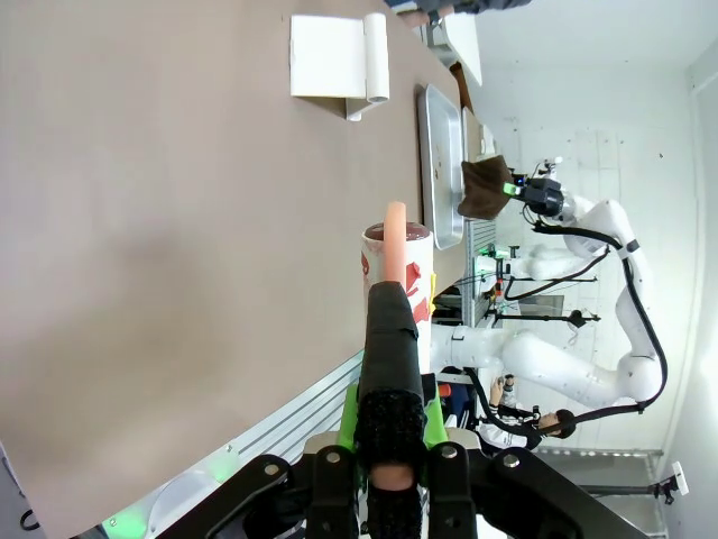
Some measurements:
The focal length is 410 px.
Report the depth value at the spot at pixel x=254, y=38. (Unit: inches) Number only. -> 13.9
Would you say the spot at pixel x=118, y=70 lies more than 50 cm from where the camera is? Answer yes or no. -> no
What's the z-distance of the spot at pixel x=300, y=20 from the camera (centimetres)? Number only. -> 40.2
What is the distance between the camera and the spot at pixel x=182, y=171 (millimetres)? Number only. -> 297
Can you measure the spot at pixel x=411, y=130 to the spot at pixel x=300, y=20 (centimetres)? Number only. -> 39.3
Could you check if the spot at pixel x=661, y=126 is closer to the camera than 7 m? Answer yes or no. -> yes
